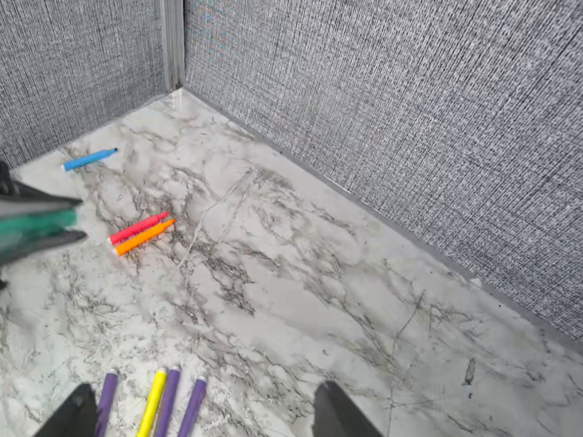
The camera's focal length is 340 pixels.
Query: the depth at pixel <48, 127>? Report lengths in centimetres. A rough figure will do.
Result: It's roughly 68 cm from the lens.
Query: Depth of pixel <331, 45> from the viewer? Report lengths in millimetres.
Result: Approximately 657 mm.
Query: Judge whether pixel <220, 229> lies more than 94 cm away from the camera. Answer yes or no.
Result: No.
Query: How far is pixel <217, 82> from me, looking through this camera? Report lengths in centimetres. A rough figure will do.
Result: It's 86 cm away.
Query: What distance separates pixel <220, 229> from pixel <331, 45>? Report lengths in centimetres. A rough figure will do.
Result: Just about 38 cm.
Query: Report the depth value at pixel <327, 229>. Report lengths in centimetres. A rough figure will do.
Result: Depth: 68 cm.
